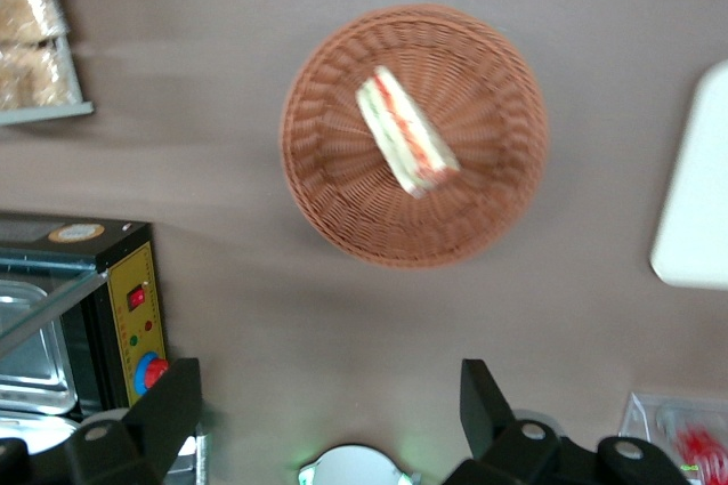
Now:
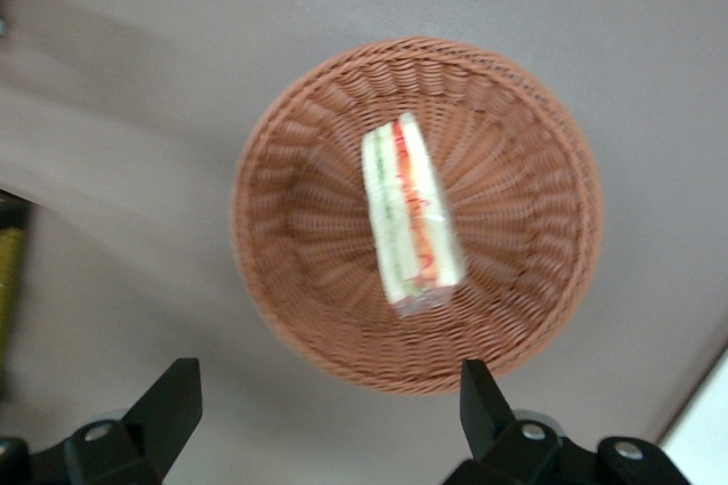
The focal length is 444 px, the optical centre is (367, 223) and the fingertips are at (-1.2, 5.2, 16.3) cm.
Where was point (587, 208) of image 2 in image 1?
[526, 88]
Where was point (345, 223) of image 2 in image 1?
[365, 159]
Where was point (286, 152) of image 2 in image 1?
[308, 123]
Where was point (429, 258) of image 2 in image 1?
[422, 155]
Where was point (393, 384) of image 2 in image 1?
[437, 259]
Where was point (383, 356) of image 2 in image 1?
[425, 244]
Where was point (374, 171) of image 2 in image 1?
[371, 113]
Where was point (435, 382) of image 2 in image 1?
[466, 249]
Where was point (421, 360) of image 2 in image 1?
[452, 237]
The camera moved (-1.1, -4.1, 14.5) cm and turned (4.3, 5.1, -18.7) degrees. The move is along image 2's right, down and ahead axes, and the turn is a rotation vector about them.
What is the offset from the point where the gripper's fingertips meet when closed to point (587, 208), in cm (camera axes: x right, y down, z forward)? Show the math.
Same point in image 1: (526, 88)
Lens distortion: small
With the camera's turn undone = (526, 88) rotated by (-4.3, -5.1, 18.7) degrees = (509, 175)
Shift in x = 509 − 587 = -78 px
Pixels from centre = 509 − 367 = 142 px
Depth = (focal length × move right − pixels from centre × move ahead) / shift = (444 × (-1.1) − 142 × 14.5) / (-78) = (-488.4 − 2059) / (-78) = -2547.4 / (-78) = 32.7 cm
Right of the camera = (x − centre x) × depth / focal length = (587 − 367) × 32.7 / 444 = 16.2 cm
Down from the camera = (y − centre y) × depth / focal length = (208 − 223) × 32.7 / 444 = -1.1 cm
Offset = (right, down, depth) − fingertips = (16.2, -1.1, 32.7) − (-1.2, 5.2, 16.3) = (17.4, -6.3, 16.4) cm
Is that point where the fingertips would close? no
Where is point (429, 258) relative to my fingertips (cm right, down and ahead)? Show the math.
Same point in image 1: (422, 155)
Lens distortion: small
With the camera's turn undone = (422, 155) rotated by (-4.3, -5.1, 18.7) degrees = (396, 203)
Shift in y = 203 − 258 = -55 px
Pixels from centre = 203 − 223 = -20 px
Depth = (focal length × move down − pixels from centre × move ahead) / shift = (444 × (-4.1) − (-20) × 14.5) / (-55) = (-1820.4 − (-290)) / (-55) = -1530.4 / (-55) = 27.8 cm
Right of the camera = (x − centre x) × depth / focal length = (429 − 367) × 27.8 / 444 = 3.9 cm
Down from the camera = (y − centre y) × depth / focal length = (258 − 223) × 27.8 / 444 = 2.2 cm
Offset = (right, down, depth) − fingertips = (3.9, 2.2, 27.8) − (-1.2, 5.2, 16.3) = (5.1, -3.0, 11.5) cm
Is that point where the fingertips would close? no
